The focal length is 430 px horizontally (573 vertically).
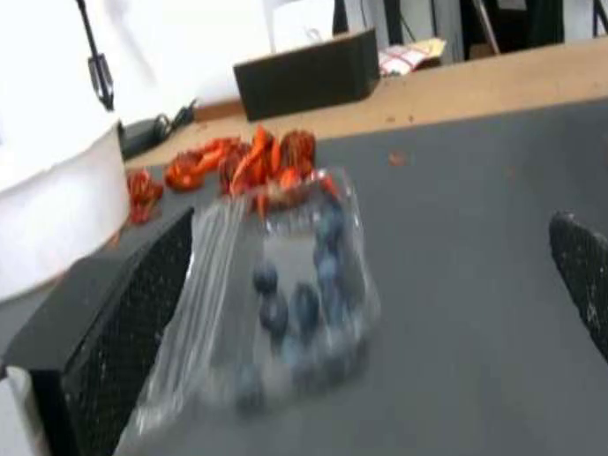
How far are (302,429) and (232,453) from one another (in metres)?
0.04

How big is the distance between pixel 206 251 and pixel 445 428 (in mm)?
258

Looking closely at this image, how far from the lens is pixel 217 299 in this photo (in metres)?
0.35

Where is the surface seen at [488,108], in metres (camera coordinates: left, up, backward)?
(-0.226, 0.109, -0.506)

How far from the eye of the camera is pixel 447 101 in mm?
565

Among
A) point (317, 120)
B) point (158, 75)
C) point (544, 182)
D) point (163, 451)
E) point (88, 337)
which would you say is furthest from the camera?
point (158, 75)

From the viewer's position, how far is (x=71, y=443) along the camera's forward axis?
7.4 centimetres

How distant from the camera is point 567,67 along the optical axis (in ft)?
1.79

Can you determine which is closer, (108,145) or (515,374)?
(515,374)

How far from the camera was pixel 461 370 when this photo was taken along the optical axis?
0.23 meters

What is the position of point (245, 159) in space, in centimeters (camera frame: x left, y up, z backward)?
(6.1, 5.6, -46.5)

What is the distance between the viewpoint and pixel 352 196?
1.376ft

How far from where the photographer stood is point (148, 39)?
92.2cm

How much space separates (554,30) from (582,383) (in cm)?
222.1

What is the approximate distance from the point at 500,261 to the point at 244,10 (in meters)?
0.67

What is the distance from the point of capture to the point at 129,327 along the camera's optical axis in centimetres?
8.8

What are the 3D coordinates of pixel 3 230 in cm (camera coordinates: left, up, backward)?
(27.9, -0.1, -41.8)

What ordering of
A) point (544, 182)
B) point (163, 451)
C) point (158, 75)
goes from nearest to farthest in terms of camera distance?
point (163, 451)
point (544, 182)
point (158, 75)

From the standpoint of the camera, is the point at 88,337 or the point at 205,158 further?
the point at 205,158

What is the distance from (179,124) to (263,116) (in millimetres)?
213

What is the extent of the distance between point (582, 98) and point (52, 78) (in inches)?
43.30

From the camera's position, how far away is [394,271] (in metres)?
0.32

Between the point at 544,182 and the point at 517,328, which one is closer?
the point at 517,328
